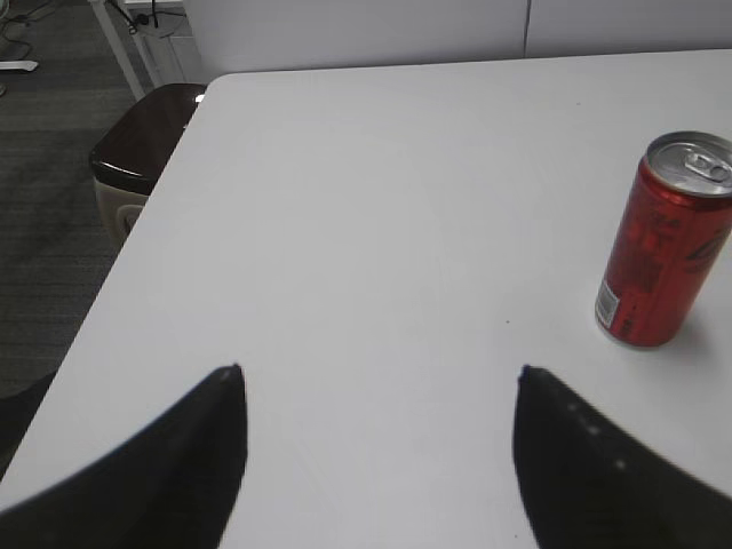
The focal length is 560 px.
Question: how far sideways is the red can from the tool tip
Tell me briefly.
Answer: Roughly 16.2 cm to the right.

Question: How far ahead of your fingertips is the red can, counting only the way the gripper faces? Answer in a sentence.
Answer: That'd be 19.2 cm.

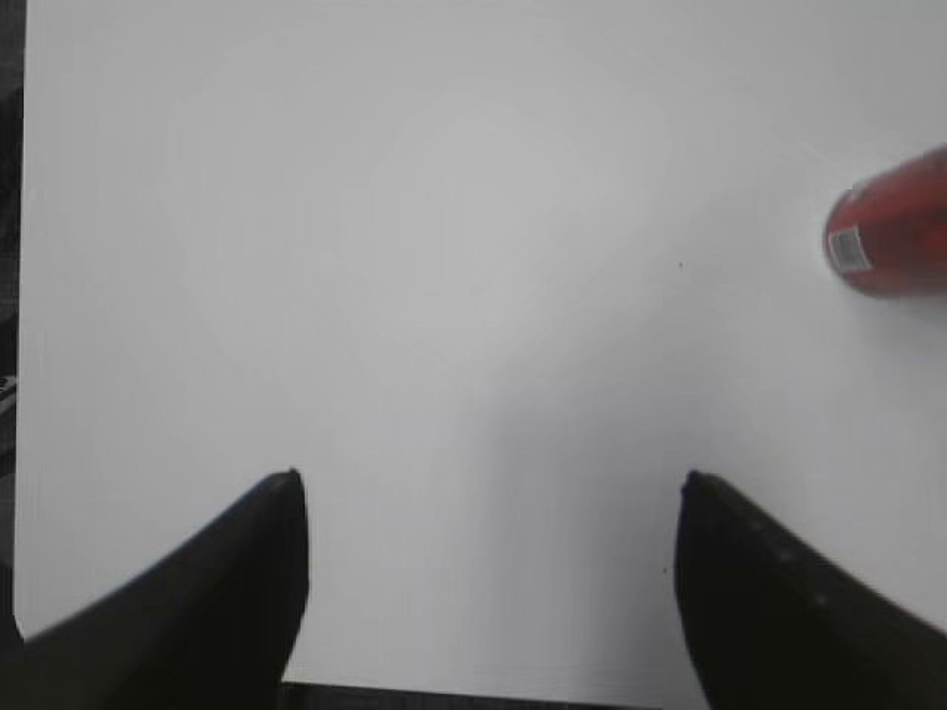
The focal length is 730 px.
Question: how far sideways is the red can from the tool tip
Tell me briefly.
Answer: Roughly 14.8 cm to the right.

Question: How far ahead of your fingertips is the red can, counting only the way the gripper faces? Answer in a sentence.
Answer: That'd be 16.7 cm.

